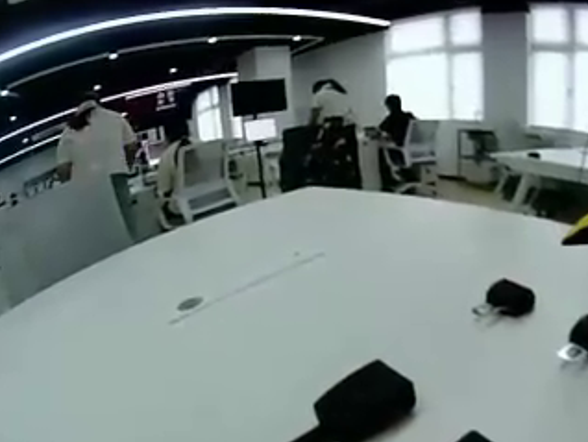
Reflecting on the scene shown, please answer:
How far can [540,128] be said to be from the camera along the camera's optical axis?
3.85 meters

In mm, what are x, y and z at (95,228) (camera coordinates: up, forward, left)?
(18, 1099, 611)

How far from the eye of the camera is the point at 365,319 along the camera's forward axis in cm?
44.1

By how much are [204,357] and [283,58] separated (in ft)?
22.60

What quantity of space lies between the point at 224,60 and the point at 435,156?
4166 mm

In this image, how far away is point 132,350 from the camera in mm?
472

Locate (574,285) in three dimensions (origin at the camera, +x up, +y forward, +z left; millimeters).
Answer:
(-70, 432, -379)

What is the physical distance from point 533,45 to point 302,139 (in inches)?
122.16

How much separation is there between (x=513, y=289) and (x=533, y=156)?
6.451 ft

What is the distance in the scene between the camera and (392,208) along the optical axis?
3.048 ft

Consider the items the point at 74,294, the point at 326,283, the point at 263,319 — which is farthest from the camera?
the point at 74,294

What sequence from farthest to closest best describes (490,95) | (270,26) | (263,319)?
(270,26) > (490,95) > (263,319)

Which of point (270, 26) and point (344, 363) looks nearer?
point (344, 363)

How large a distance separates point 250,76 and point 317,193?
19.231ft

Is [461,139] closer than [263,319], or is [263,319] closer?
[263,319]

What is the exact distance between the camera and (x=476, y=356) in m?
0.33

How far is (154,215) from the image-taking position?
9.231 ft

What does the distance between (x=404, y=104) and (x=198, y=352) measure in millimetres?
5460

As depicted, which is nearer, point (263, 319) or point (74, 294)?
point (263, 319)

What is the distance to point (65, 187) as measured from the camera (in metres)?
1.09

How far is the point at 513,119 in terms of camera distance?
411.2cm

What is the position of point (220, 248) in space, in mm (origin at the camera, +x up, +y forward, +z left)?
(-53, 820, 154)

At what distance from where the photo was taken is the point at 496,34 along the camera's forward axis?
405.9 centimetres
